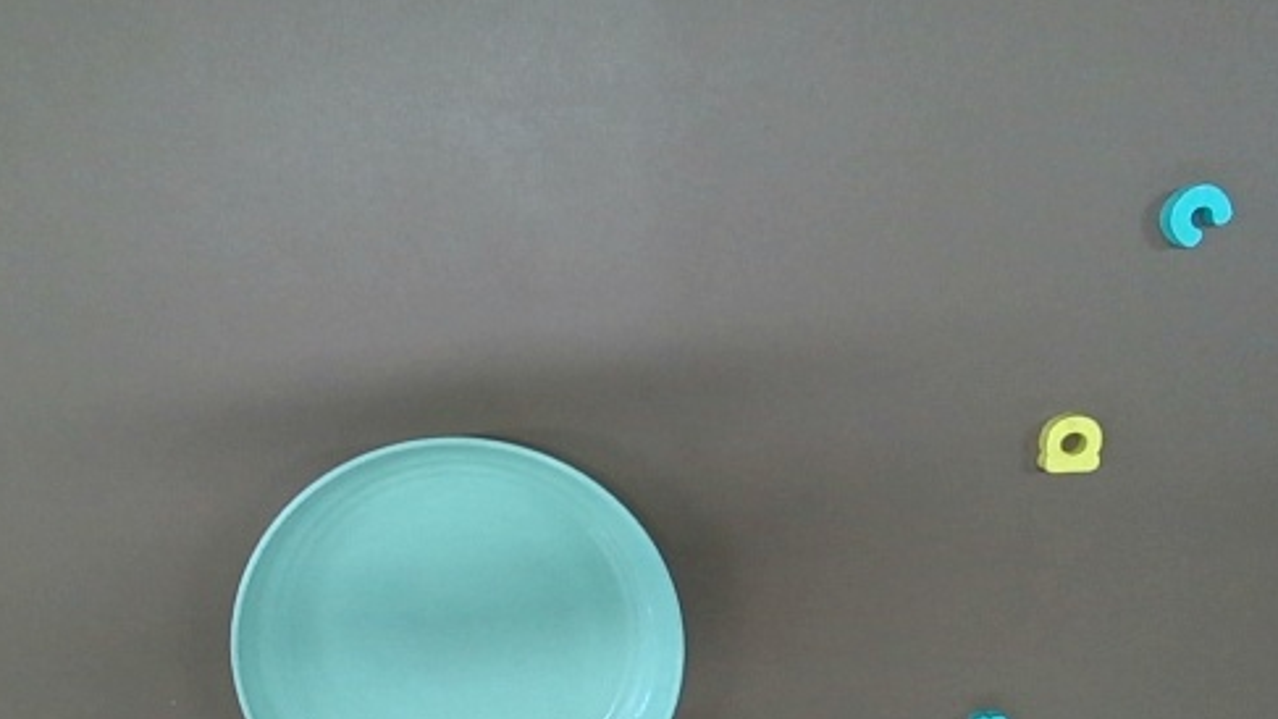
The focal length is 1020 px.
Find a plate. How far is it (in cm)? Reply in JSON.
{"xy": [457, 641], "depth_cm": 46.5}
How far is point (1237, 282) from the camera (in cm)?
42.9
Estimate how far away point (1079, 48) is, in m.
0.41
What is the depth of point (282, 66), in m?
0.41
